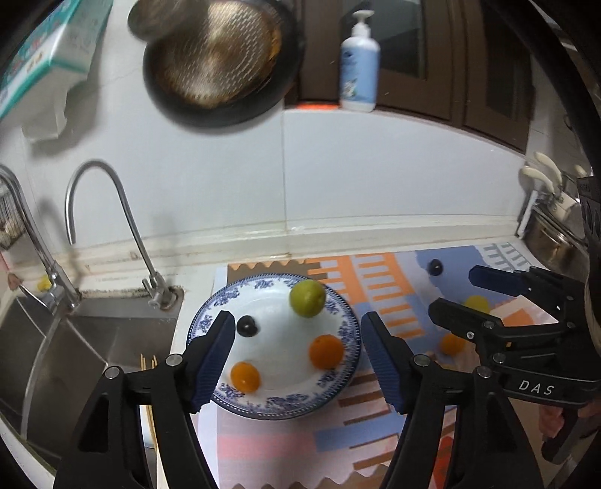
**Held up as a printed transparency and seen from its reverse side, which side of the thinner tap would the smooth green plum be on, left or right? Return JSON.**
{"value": "left"}

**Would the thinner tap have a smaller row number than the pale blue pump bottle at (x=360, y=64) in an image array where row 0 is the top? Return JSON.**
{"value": "no"}

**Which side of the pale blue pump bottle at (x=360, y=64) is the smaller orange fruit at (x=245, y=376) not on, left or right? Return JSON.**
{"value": "right"}

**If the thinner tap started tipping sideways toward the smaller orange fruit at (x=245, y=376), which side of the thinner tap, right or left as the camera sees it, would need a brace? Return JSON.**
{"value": "right"}

